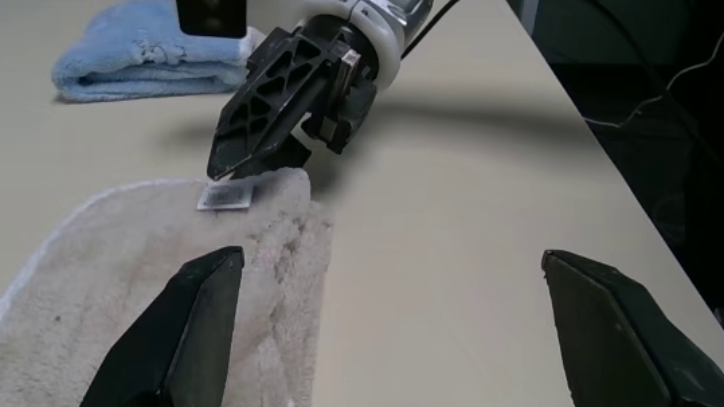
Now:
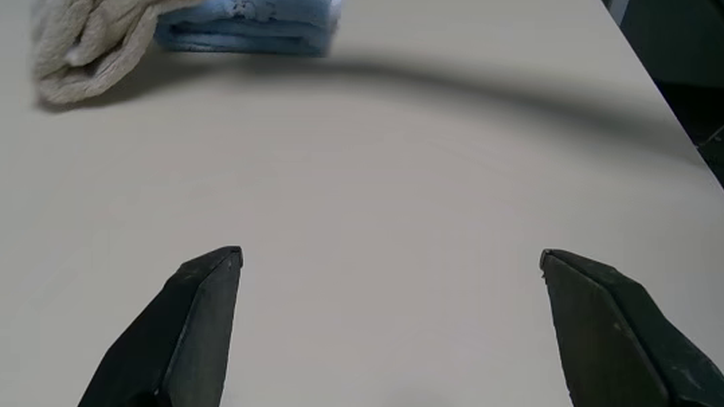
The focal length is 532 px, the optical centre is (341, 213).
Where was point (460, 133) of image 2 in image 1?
[378, 159]
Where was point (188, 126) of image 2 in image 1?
[103, 184]
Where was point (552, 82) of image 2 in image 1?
[466, 95]
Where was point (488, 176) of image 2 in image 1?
[407, 202]
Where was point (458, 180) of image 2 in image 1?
[378, 209]
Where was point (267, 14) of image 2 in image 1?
[177, 56]
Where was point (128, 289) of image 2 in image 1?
[43, 373]
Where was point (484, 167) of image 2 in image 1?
[403, 192]
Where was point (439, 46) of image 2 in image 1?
hidden
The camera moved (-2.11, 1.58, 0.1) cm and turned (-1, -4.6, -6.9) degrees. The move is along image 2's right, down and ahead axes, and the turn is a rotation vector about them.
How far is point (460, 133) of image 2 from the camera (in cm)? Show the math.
Same point in image 1: (378, 159)
Lens distortion: small
With the camera's turn undone = (378, 159) rotated by (1, 4.6, 6.9) degrees = (428, 157)
Disparity in x = 428 − 460 = -32 px
Pixels from centre = 428 − 341 = 87 px
Depth = (focal length × move right − pixels from centre × move ahead) ÷ disparity = (532 × (-2.11) − 87 × 0.1) ÷ (-32) = (-1122.52 − 8.7) ÷ (-32) = -1131.22 ÷ (-32) = 35.4 cm
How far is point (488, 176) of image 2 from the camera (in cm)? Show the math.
Same point in image 1: (407, 202)
Lens distortion: small
With the camera's turn undone = (407, 202) rotated by (1, 4.6, 6.9) degrees = (452, 203)
Disparity in x = 452 − 488 = -36 px
Pixels from centre = 452 − 341 = 111 px
Depth = (focal length × move right − pixels from centre × move ahead) ÷ disparity = (532 × (-2.11) − 111 × 0.1) ÷ (-36) = (-1122.52 − 11.1) ÷ (-36) = -1133.62 ÷ (-36) = 31.5 cm
